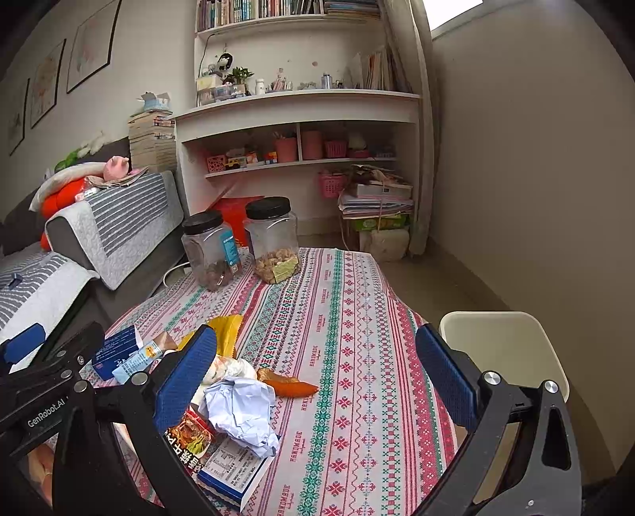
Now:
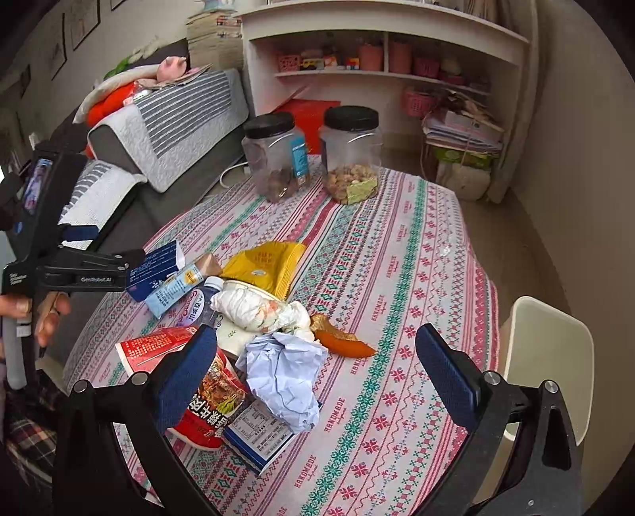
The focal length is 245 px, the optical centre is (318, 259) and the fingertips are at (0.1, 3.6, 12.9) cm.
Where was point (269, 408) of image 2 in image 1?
[231, 435]
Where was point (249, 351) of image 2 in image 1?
[207, 393]
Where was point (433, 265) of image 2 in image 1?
[356, 313]
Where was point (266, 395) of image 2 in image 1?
[227, 426]
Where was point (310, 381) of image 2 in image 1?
[266, 419]
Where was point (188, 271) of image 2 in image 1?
[148, 346]
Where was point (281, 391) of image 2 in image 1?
[240, 424]
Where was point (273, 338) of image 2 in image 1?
[225, 380]
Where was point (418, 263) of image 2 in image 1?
[342, 314]
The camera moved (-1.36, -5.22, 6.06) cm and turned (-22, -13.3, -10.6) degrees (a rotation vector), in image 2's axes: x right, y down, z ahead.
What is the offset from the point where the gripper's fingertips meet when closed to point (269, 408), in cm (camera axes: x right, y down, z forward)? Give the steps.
Match in image 1: (231, 435)
Lens distortion: too large to triangulate
Depth by eye ≈ 16.5 cm
Right of the camera ≈ -3.8 cm
Down from the camera ≈ 11.8 cm
From the fingertips = (right, down, depth) − fingertips = (-3.8, 11.8, 16.5) − (0.1, 3.6, 12.9) = (-3.9, 8.2, 3.6) cm
Is that point where the fingertips would close? no
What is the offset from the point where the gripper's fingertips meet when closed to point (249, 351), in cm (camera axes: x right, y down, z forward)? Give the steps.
Match in image 1: (207, 393)
Lens distortion: too large to triangulate
Depth by eye ≈ 19.8 cm
Right of the camera ≈ -6.0 cm
Down from the camera ≈ 8.1 cm
From the fingertips = (right, down, depth) − fingertips = (-6.0, 8.1, 19.8) − (0.1, 3.6, 12.9) = (-6.1, 4.5, 6.9) cm
Is that point where the fingertips would close? no
